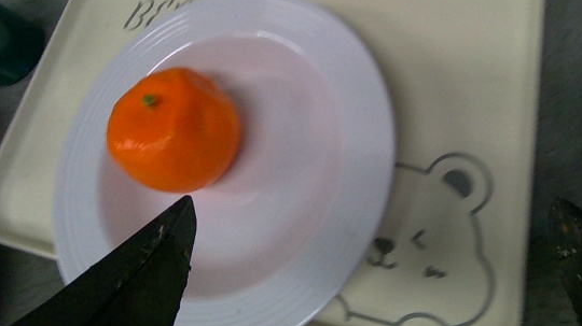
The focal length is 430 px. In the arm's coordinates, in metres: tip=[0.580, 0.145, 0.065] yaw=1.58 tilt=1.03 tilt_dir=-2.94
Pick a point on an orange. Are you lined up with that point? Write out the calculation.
Orange: pixel (174, 125)
Spot straight below the gripper: (423, 276)
Gap right in the picture ≈ -0.121 m
Gap up in the picture ≈ 0.073 m
Picture right, in the arm's axes = (cos(yaw), sin(yaw)) = (cos(1.58), sin(1.58)) = (-0.009, 1.000)
Picture up, in the arm's axes = (-sin(yaw), cos(yaw)) = (-1.000, -0.009)
Move = gap right · picture right + gap up · picture up = -0.121 · (-0.009, 1.000) + 0.073 · (-1.000, -0.009) = (-0.072, -0.122) m
New position = tip + move = (0.580, 0.145) + (-0.072, -0.122) = (0.508, 0.023) m
Distance to move = √((-0.072)² + (-0.122)²) = 0.142 m
Lined up (within 0.02 m)? 0.142 ≥ 0.02, so no
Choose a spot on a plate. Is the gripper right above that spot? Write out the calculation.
Plate: pixel (289, 220)
Spot straight below the gripper: (423, 276)
Gap right in the picture ≈ -0.077 m
Gap up in the picture ≈ 0.034 m
Picture right, in the arm's axes = (cos(yaw), sin(yaw)) = (cos(1.58), sin(1.58)) = (-0.009, 1.000)
Picture up, in the arm's axes = (-sin(yaw), cos(yaw)) = (-1.000, -0.009)
Move = gap right · picture right + gap up · picture up = -0.077 · (-0.009, 1.000) + 0.034 · (-1.000, -0.009) = (-0.033, -0.077) m
New position = tip + move = (0.580, 0.145) + (-0.033, -0.077) = (0.547, 0.068) m
Distance to move = √((-0.033)² + (-0.077)²) = 0.084 m
Lined up (within 0.02 m)? 0.084 ≥ 0.02, so no
